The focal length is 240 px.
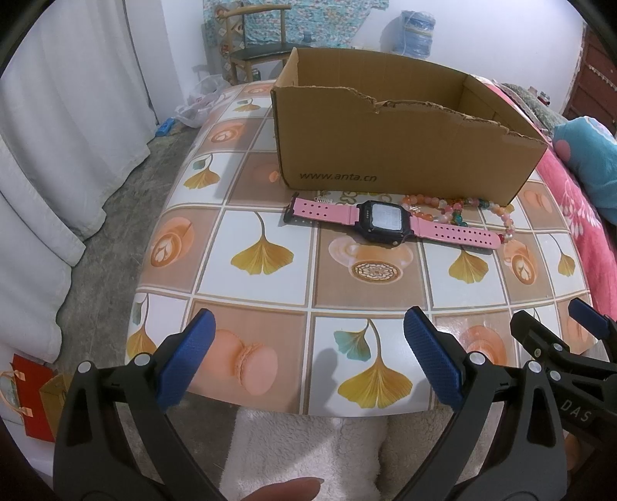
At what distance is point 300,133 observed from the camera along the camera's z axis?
197 millimetres

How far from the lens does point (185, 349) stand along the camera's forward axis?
0.078m

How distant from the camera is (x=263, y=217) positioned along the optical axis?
23.5cm

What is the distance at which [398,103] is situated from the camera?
160 millimetres

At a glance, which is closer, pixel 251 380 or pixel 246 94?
pixel 251 380

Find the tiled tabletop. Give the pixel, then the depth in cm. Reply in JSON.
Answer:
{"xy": [270, 185], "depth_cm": 26.1}

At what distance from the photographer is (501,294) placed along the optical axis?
17.9 cm

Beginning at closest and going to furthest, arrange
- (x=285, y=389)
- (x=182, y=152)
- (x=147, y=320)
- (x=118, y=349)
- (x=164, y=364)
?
(x=164, y=364) < (x=285, y=389) < (x=147, y=320) < (x=118, y=349) < (x=182, y=152)

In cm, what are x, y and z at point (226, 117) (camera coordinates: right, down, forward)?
(-15.2, -23.3, 36.8)

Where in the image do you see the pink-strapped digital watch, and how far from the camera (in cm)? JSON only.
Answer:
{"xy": [386, 224], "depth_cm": 21.1}

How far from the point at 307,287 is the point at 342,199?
0.107 metres

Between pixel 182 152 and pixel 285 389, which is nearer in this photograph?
pixel 285 389

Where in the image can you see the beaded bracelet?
(459,204)

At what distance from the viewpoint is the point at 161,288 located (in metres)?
0.191

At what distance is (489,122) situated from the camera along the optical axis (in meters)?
0.154

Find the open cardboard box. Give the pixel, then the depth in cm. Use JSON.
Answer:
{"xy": [405, 154], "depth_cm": 20.5}

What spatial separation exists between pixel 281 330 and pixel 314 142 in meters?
0.165

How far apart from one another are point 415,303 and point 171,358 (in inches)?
7.10

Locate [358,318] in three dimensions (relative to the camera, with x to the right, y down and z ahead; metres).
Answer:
(0.038, 0.058, 0.178)

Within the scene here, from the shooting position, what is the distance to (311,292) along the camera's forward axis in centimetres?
19.1

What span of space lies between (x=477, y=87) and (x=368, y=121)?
0.887 feet
